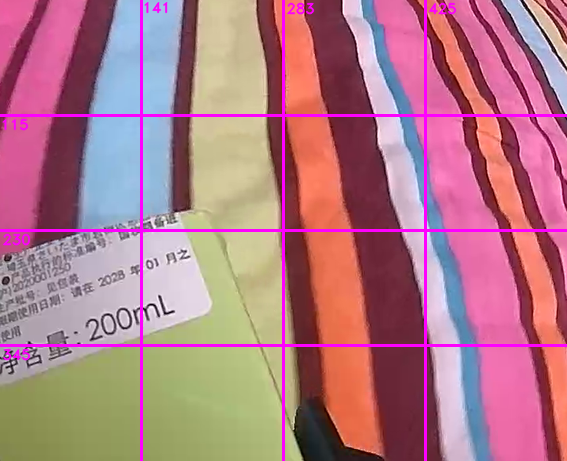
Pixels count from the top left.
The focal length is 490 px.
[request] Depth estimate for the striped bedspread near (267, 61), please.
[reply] Roughly 213 mm.
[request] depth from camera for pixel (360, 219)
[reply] Roughly 180 mm.
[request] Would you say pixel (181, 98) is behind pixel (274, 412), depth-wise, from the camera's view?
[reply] Yes.
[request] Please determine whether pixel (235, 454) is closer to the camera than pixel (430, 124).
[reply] Yes.
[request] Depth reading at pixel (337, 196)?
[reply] Roughly 182 mm.
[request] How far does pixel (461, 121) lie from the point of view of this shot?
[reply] Roughly 233 mm.
